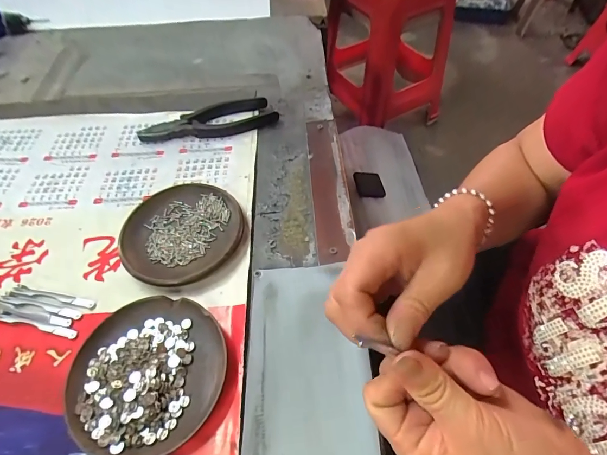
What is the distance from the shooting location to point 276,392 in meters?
0.258

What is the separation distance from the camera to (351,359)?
0.254m

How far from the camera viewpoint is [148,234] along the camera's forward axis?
13.97 inches

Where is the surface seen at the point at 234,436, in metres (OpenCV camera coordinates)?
(-0.049, 0.146, 0.252)

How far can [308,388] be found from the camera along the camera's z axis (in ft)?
0.827

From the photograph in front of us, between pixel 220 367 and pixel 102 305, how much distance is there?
0.129 metres

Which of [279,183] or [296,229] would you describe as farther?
[279,183]

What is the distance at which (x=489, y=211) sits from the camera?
28.8 cm

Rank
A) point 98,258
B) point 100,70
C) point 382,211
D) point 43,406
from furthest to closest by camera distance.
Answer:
point 382,211 > point 100,70 > point 98,258 > point 43,406

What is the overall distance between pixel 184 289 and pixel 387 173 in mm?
940

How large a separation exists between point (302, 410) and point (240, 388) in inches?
2.05

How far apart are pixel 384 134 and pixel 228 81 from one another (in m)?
0.860

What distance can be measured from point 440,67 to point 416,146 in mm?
299

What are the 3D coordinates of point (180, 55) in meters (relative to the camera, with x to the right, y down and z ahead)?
(-0.200, -0.280, 0.595)

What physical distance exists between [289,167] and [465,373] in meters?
0.278

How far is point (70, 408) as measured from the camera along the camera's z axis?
256 millimetres

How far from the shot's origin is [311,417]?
244 mm

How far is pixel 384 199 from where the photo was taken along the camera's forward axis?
1.081m

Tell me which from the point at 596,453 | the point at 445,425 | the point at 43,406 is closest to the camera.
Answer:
the point at 445,425

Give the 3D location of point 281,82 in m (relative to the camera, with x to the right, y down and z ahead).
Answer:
(-0.030, -0.203, 0.510)

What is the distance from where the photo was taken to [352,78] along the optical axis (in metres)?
1.627

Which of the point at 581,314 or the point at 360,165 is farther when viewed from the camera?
the point at 360,165

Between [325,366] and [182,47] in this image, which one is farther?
[182,47]
